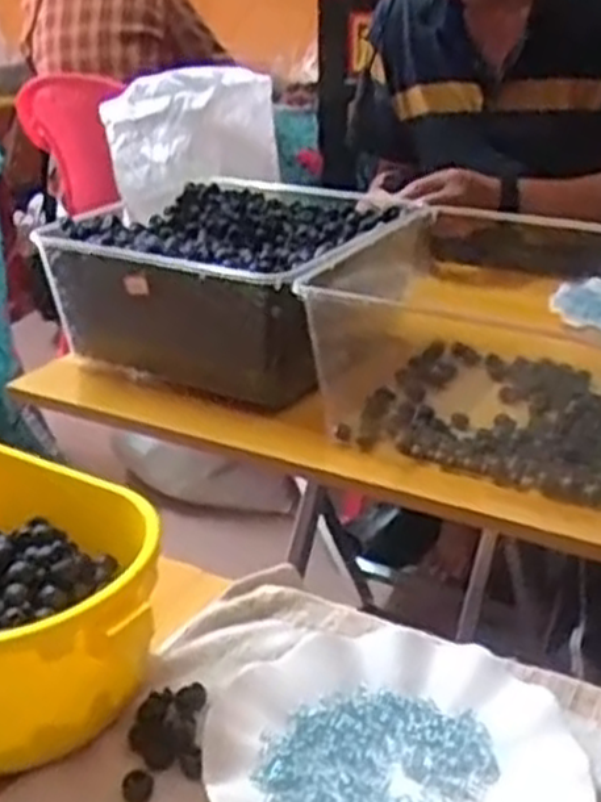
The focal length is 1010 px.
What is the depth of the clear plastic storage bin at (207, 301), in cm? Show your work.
Endpoints: (33, 240), (400, 214)
Actual size ≈ 38.0 cm
Size in the image = sqrt((400 - 33)^2 + (240 - 214)^2) = 368 px
Depth = focal length * actual size / size in the image = 1010 * 38.0 / 368 = 104.3 cm
